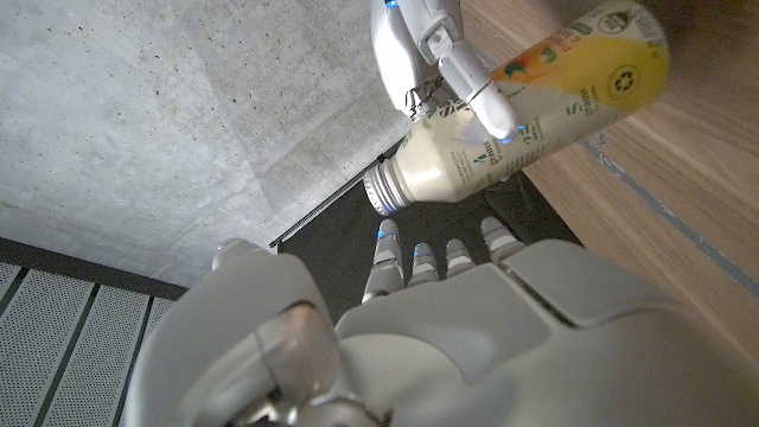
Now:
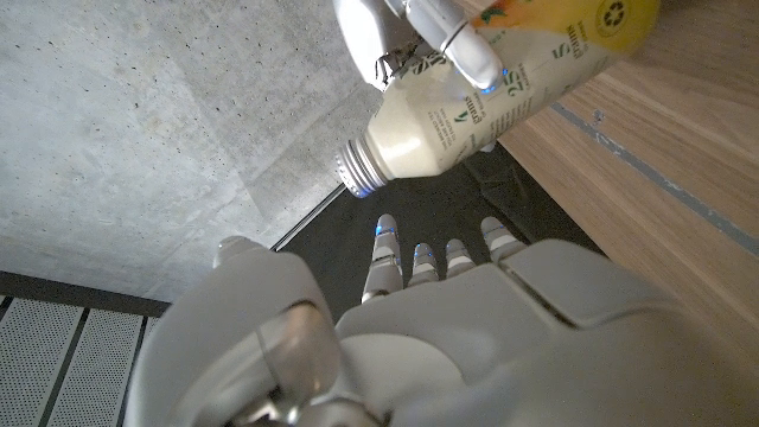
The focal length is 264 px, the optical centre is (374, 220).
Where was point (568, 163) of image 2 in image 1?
[572, 179]
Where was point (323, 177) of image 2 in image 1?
[331, 173]
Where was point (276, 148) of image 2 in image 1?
[288, 142]
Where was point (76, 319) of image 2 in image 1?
[86, 295]
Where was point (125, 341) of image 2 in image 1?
[131, 321]
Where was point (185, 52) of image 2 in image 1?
[207, 44]
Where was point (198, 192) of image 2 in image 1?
[210, 180]
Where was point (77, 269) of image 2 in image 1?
[90, 246]
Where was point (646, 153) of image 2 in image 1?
[645, 178]
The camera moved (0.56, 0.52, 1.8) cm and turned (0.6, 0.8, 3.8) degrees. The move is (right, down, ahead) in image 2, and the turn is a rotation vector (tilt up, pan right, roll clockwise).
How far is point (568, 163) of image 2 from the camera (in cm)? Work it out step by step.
Match in image 1: (572, 179)
Lens distortion: small
Without the rotation = (572, 179) rotated by (-0.6, -0.8, -3.8) degrees = (563, 169)
Shift in y = 169 − 163 = 6 px, too small to triangulate
Depth ≈ 40.3 cm
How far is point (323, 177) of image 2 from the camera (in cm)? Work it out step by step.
Match in image 1: (331, 173)
Lens distortion: small
Without the rotation = (331, 173) rotated by (-0.6, -0.8, -3.8) degrees = (324, 179)
Shift in y = 179 − 177 = 2 px, too small to triangulate
Depth ≈ 104.5 cm
